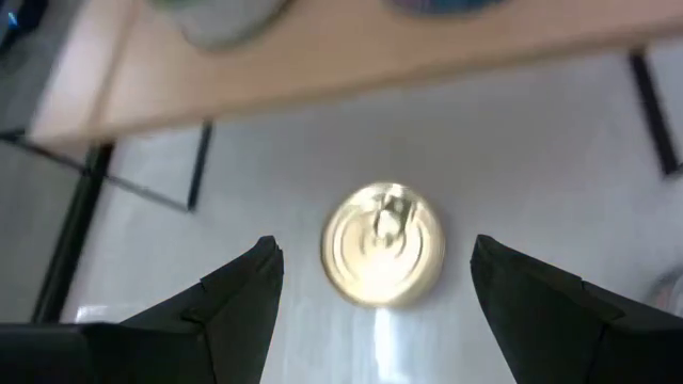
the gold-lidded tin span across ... 100 mm
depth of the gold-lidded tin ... 282 mm
